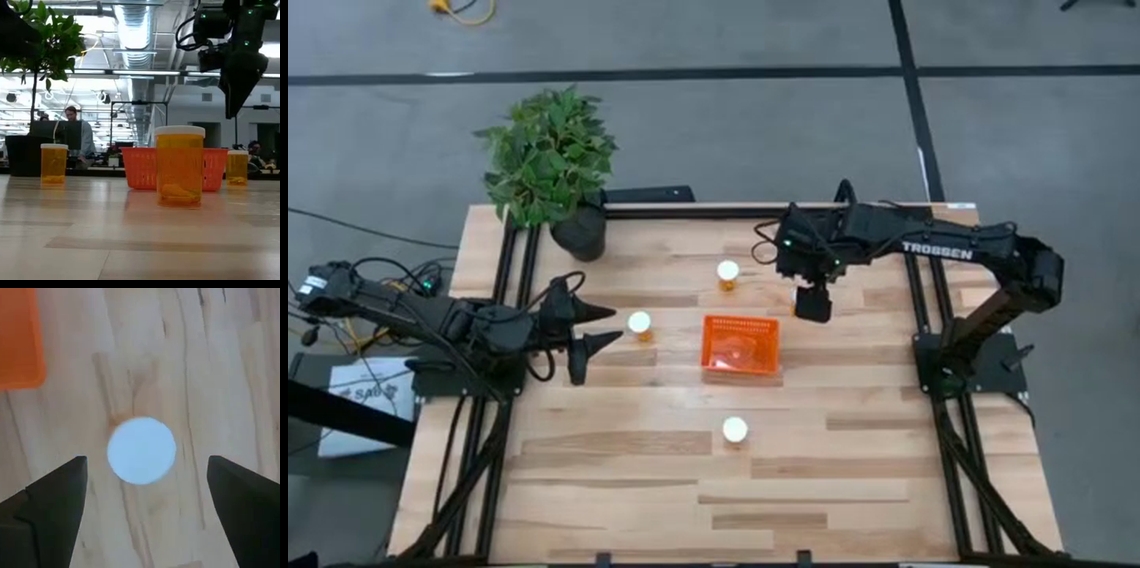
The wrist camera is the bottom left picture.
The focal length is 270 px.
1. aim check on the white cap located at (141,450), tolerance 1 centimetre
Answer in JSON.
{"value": false}
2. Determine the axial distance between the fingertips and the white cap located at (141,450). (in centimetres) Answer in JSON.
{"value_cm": 6.2}
